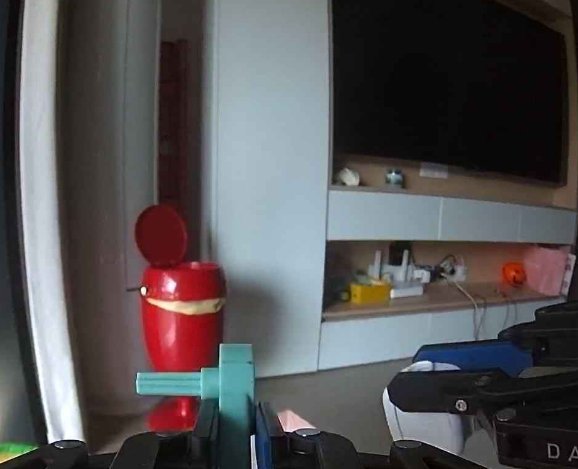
As far as I can tell, the red bin seen at 181,320 is 4.0 ft from the camera.
As far as I can tell, the point at 360,100 is 6.1 ft from the camera.
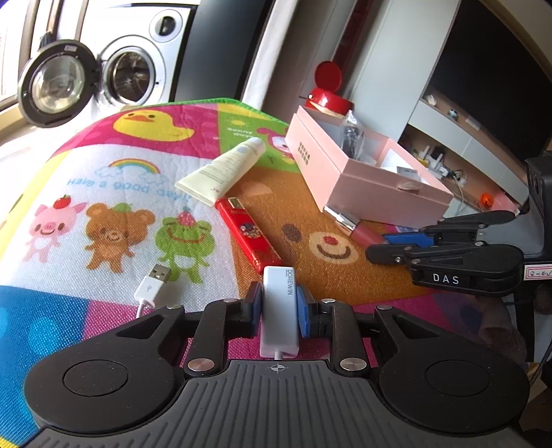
As far as I can tell, the point at 180,126 is 1.1 ft from the camera.
As far as I can tell, the white DOREWIN adapter seen at 278,310 is 0.4 ft from the camera.
